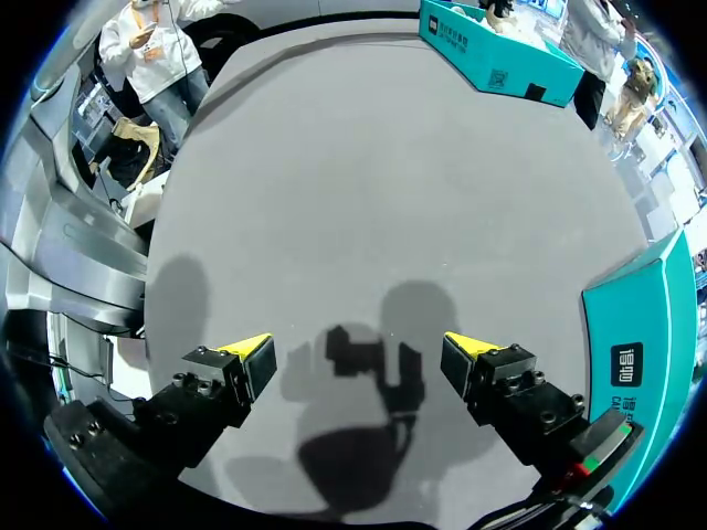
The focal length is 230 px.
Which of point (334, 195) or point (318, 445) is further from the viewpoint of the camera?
point (334, 195)

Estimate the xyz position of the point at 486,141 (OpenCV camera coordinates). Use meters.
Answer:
(0.193, -0.169, 0.286)

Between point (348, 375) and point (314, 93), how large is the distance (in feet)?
1.452

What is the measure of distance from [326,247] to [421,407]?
0.632ft

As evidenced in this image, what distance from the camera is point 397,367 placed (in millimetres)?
201

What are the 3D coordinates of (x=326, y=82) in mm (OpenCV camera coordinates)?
(-63, -334, 363)

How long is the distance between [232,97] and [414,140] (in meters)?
0.423

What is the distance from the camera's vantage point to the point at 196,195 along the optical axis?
29.2 cm

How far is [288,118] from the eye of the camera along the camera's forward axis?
328mm

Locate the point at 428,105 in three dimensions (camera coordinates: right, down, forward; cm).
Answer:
(11.5, -24.6, 31.9)

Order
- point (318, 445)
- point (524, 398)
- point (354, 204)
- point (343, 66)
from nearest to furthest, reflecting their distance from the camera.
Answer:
point (524, 398) → point (318, 445) → point (354, 204) → point (343, 66)

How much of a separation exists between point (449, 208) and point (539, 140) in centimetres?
26.6

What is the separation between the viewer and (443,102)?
1.055 feet

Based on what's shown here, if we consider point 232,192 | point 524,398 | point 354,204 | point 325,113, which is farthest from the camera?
point 325,113

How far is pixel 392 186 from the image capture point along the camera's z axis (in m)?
0.267

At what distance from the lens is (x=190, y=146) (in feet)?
1.116

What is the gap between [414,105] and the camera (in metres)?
0.320

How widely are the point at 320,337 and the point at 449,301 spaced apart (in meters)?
0.131

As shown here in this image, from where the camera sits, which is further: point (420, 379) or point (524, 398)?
point (420, 379)

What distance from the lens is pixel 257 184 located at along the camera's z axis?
28.4cm

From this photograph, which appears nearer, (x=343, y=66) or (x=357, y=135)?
(x=357, y=135)

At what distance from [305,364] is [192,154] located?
414mm

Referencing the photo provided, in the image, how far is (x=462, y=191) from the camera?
0.850 ft
